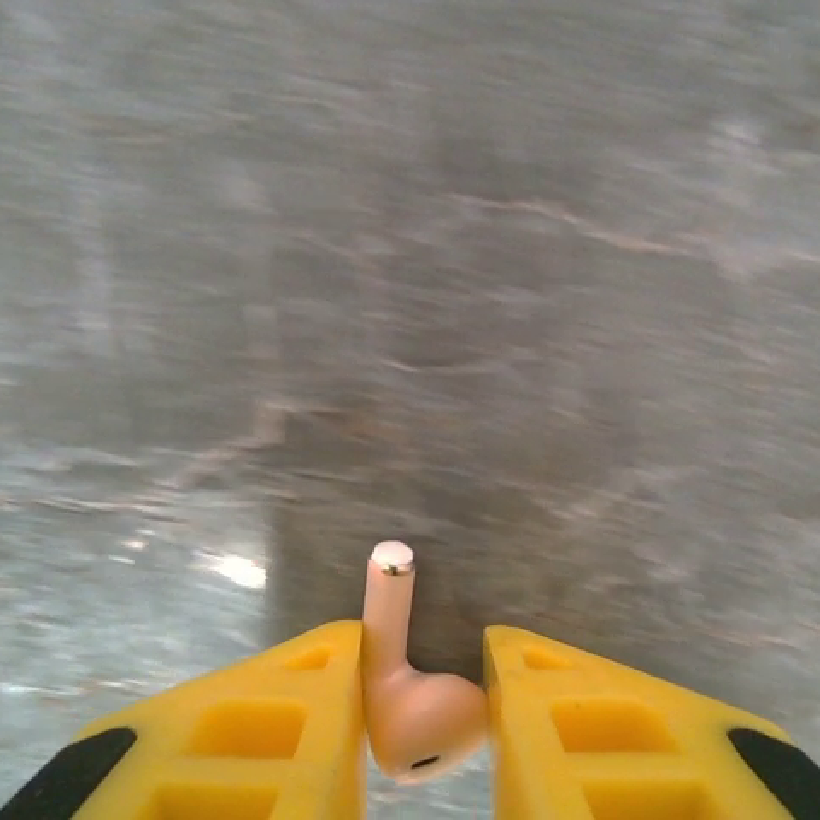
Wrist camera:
The TCP reaches the salmon-pink earbud after a tool-frame translation of 0.1 centimetres left, 0.2 centimetres down and 0.8 centimetres back.
